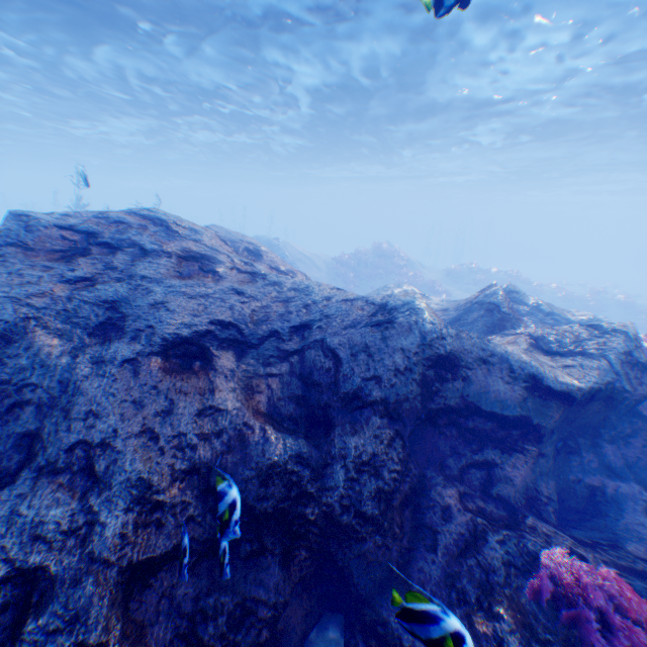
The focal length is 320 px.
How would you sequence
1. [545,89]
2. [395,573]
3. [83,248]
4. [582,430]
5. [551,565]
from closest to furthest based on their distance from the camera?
[551,565]
[395,573]
[83,248]
[582,430]
[545,89]

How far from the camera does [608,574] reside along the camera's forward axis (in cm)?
317

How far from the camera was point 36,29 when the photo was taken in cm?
1310

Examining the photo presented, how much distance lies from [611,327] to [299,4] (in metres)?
13.5

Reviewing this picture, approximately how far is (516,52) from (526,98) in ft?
17.9

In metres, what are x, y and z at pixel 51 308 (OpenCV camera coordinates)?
(-3.30, -0.18, 3.92)

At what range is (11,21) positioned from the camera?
12.6 m

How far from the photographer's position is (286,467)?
368 centimetres

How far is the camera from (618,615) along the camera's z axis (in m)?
2.89

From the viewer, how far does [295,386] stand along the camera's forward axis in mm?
4637

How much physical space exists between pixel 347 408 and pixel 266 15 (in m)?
14.4

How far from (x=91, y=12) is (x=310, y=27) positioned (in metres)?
8.06

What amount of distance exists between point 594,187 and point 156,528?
201ft

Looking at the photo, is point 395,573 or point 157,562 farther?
point 395,573

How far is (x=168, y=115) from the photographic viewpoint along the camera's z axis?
2277 cm

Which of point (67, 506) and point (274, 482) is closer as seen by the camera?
point (67, 506)

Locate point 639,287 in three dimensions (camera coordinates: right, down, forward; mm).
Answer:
(40649, -4618, 41625)

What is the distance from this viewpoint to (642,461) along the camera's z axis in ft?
18.6

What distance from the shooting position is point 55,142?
3181 cm

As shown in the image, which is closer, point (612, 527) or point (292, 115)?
point (612, 527)

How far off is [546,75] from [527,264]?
6820 cm

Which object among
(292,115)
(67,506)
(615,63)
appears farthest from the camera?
(292,115)

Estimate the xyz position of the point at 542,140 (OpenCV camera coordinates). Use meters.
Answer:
(16.73, -14.03, 24.73)
